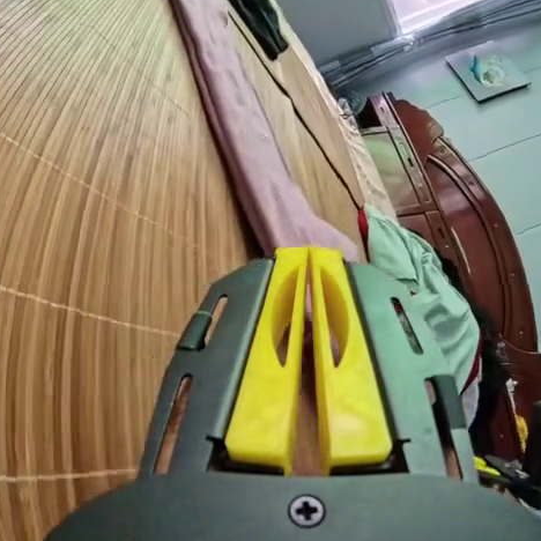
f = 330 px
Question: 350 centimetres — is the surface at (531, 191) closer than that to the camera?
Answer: Yes.

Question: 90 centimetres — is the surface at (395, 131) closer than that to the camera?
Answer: No.

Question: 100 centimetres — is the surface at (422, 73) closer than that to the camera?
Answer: No.

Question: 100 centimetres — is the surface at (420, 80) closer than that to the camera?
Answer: No.

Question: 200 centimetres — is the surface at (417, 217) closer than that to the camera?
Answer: Yes.

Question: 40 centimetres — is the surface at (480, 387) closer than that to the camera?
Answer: No.

